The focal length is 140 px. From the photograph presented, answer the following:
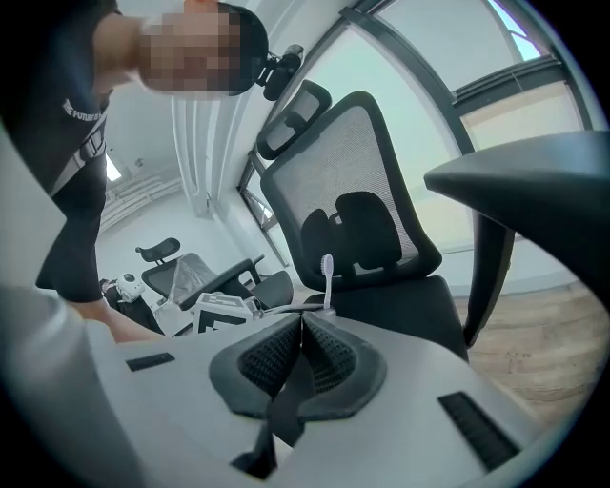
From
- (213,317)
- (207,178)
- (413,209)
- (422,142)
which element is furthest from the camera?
(207,178)

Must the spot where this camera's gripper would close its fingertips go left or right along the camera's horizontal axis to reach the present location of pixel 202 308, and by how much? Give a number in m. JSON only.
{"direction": "left", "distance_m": 0.103}

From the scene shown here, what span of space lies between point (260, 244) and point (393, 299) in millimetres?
2344

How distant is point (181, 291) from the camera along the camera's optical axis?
2.310 feet

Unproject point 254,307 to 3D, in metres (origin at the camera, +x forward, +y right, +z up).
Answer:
(0.193, -0.071, -0.097)

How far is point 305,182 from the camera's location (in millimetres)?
483

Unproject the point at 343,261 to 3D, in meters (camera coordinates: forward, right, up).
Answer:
(0.456, 0.129, -0.067)

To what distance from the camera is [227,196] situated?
224.6cm

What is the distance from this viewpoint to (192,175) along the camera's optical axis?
5.802 feet

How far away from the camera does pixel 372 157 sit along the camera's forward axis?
0.33 metres

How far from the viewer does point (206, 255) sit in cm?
262.1

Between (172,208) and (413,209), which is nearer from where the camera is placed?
(413,209)

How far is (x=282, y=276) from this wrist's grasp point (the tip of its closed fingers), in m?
0.96

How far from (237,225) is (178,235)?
4.568 ft

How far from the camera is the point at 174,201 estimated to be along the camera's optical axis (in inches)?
94.45

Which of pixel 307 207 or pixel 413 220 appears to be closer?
pixel 413 220

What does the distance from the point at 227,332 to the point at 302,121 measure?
627 mm

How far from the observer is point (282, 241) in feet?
7.52

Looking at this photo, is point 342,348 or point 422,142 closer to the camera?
point 342,348

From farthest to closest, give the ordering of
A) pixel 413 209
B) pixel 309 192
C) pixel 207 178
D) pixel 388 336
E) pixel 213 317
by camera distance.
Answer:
pixel 207 178 > pixel 309 192 > pixel 413 209 > pixel 213 317 > pixel 388 336

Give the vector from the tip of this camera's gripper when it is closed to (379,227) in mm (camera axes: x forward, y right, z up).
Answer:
(243, 205, 89)

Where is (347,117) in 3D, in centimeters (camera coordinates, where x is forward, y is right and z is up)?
(34.4, 13.1, 37.1)

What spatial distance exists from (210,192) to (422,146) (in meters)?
2.94

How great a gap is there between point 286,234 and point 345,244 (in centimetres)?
24.3

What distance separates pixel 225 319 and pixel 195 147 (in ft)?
6.06

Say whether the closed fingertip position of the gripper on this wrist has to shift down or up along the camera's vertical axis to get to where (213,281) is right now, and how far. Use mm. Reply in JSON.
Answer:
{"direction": "down", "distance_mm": 64}

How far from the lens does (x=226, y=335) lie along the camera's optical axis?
63mm
